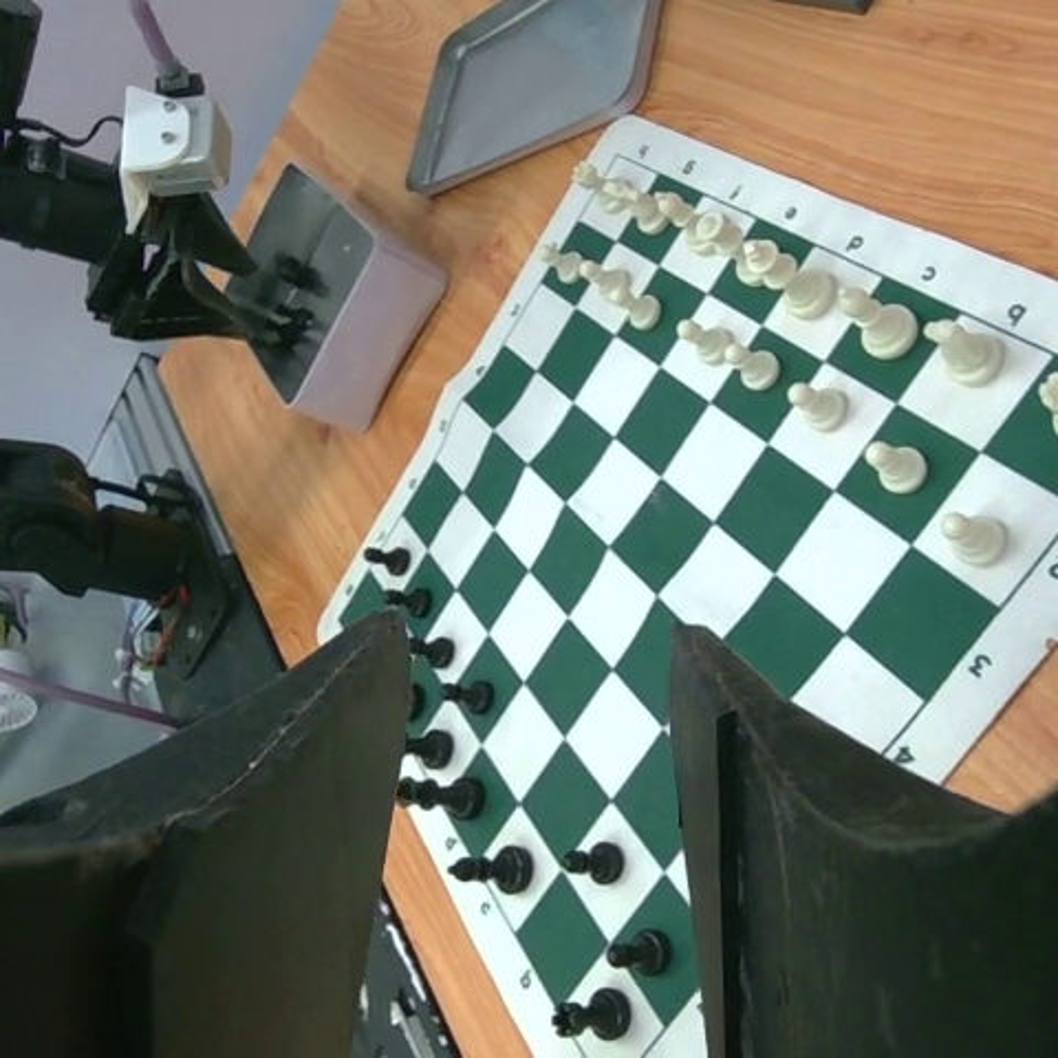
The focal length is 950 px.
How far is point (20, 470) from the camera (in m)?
0.618
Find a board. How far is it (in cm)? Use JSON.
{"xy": [631, 501], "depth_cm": 40.6}
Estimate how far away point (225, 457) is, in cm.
72.3
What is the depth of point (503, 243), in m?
0.530
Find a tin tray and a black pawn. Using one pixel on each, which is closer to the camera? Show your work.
Tin tray: pixel (545, 65), depth ~ 54.4 cm
Black pawn: pixel (578, 1019), depth ~ 33.6 cm
Compare the depths: 33.6 < 54.4
Answer: black pawn
